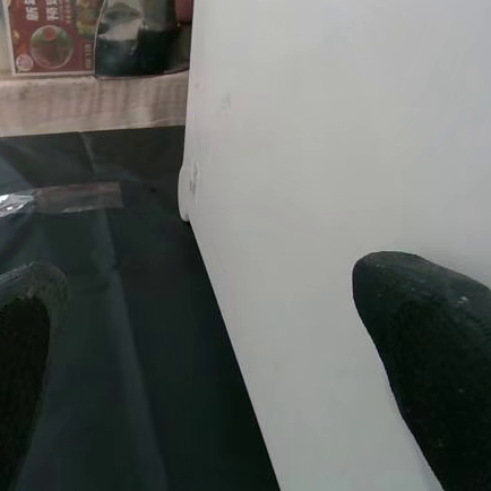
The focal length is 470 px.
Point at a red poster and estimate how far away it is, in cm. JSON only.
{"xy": [52, 16], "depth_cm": 100.7}
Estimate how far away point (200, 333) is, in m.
0.346
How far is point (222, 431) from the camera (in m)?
0.279
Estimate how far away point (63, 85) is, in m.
1.064
